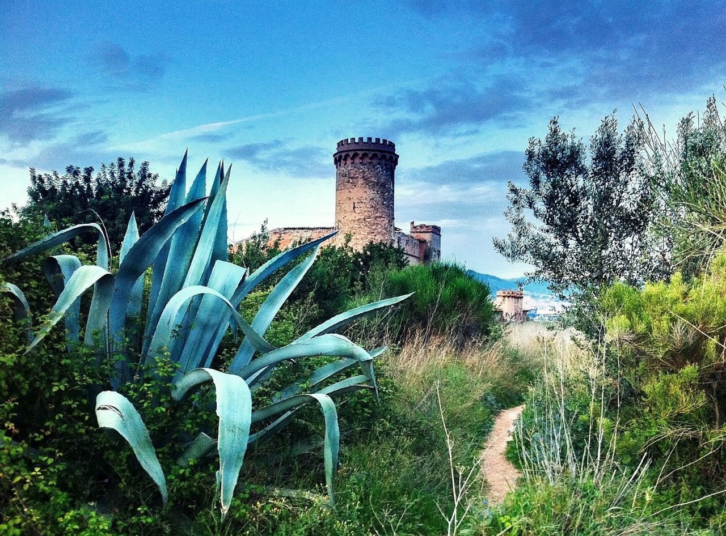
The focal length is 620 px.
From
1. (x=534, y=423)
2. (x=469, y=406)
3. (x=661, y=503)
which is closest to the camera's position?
(x=661, y=503)

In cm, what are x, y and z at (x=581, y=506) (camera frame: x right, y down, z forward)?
(112, 123, 319)

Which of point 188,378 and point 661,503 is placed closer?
point 188,378

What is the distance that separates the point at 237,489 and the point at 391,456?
1254 mm

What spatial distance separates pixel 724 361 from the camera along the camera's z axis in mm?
3957

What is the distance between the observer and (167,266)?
3.56 metres

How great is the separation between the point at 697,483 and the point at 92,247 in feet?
16.5

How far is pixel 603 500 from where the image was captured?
3.24m

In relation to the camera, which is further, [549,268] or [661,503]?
[549,268]

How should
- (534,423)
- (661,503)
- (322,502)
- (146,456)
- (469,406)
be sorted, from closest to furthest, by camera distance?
(146,456) < (322,502) < (661,503) < (534,423) < (469,406)

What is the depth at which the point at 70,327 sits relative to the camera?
330 cm

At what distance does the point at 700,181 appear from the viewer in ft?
19.2

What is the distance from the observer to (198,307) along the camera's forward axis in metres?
3.54

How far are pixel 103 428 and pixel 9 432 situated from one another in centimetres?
67

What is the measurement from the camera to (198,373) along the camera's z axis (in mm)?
2955

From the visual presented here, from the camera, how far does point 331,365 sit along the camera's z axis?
364cm

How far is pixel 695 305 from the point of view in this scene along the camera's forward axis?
4055 mm

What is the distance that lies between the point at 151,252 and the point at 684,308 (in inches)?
130

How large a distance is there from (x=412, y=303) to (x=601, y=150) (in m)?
3.91

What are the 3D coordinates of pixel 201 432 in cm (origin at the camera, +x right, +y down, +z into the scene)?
(-82, 84, 315)

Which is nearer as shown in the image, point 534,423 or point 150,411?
point 150,411

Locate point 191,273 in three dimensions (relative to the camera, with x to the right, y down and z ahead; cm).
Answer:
(-98, 3, 355)

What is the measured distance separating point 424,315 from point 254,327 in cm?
639
